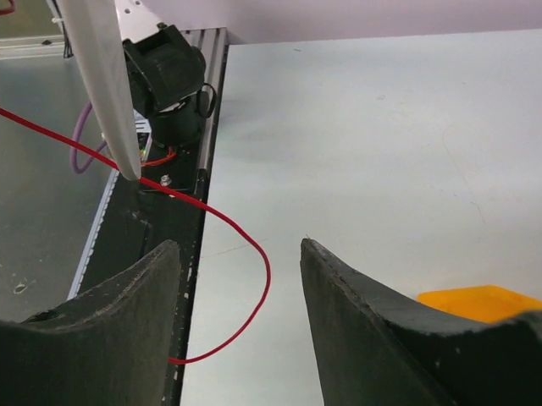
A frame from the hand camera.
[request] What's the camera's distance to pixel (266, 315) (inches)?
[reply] Around 13.9 in
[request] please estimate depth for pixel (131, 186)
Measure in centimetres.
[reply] Around 44.9 cm
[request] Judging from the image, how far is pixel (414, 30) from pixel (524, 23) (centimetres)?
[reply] Around 19.0 cm
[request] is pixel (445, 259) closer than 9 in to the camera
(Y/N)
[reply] N
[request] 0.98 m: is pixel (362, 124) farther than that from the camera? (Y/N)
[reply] N
